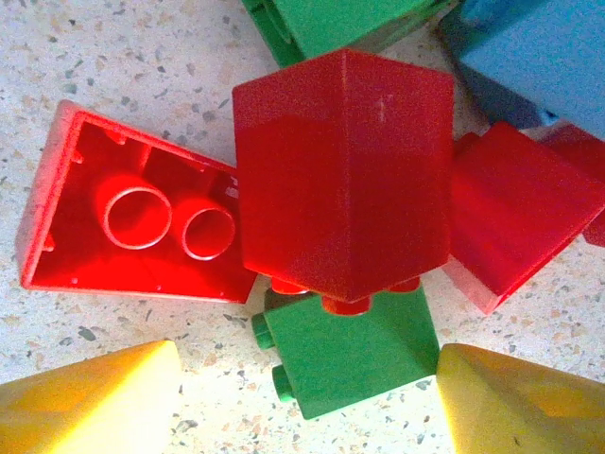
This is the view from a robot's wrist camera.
How much distance separates the camera from the green brick located at (354, 355)?
[a] 90 mm
[b] 211 mm
[c] 138 mm
[d] 324 mm
-> a
Is the surface at (433, 93) located more distant from the camera compared to the surface at (322, 318)?
[a] No
[b] Yes
-> a
Less than 40 mm from the camera: is that where the surface at (479, 185) is?
[a] No
[b] Yes
-> a
Find the depth of the surface at (386, 418).
[a] 51 mm
[b] 111 mm
-> b
